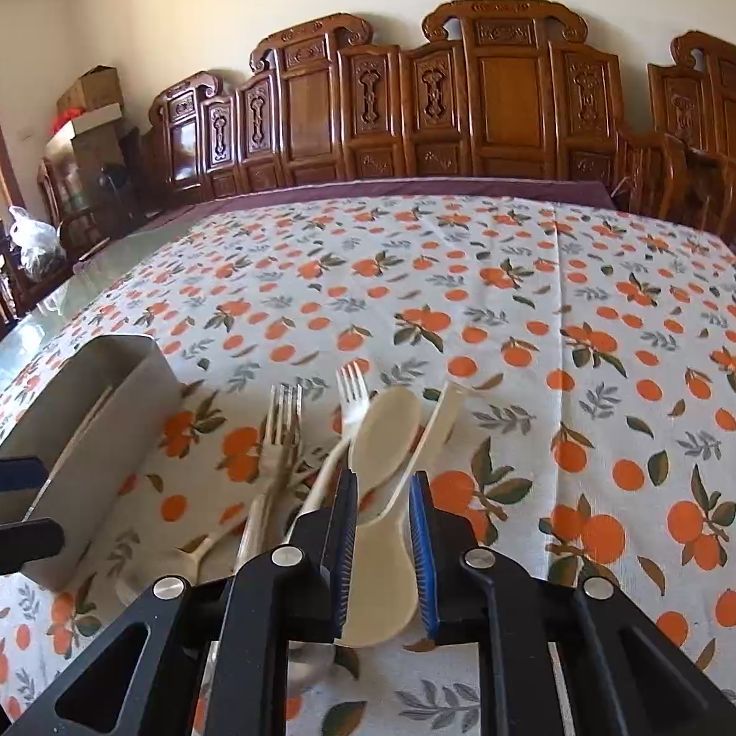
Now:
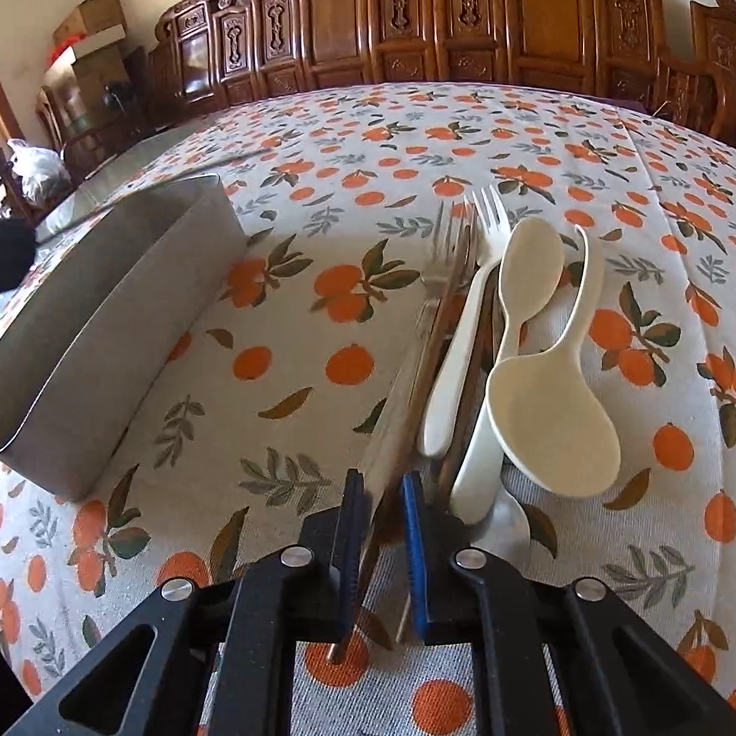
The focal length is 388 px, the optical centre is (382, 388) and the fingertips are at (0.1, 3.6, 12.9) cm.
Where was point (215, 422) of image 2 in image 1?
[146, 549]
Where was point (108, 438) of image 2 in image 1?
[77, 546]
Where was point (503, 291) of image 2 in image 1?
[354, 462]
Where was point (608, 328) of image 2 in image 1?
[452, 489]
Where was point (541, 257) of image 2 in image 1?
[393, 427]
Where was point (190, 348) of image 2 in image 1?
[134, 487]
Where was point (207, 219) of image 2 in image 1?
[143, 384]
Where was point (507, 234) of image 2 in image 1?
[369, 404]
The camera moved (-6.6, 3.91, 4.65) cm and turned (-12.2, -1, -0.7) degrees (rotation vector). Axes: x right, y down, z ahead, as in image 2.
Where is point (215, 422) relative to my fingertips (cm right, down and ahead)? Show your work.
In image 1: (146, 549)
Lens distortion: too large to triangulate
Depth by eye ≈ 15.9 cm
Right of the camera ≈ -7.4 cm
Down from the camera ≈ 1.5 cm
Offset = (right, down, depth) − fingertips = (-7.4, 1.5, 15.9) − (0.1, 3.6, 12.9) = (-7.5, -2.1, 3.0) cm
If I closed now, would that point be between the fingertips? no
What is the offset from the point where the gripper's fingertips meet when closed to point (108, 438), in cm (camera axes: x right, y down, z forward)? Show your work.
In image 1: (77, 546)
Lens distortion: too large to triangulate
Depth by eye ≈ 15.2 cm
Right of the camera ≈ -13.3 cm
Down from the camera ≈ 2.4 cm
Offset = (right, down, depth) − fingertips = (-13.3, 2.4, 15.2) − (0.1, 3.6, 12.9) = (-13.4, -1.2, 2.3) cm
If I closed now, would that point be between the fingertips? no
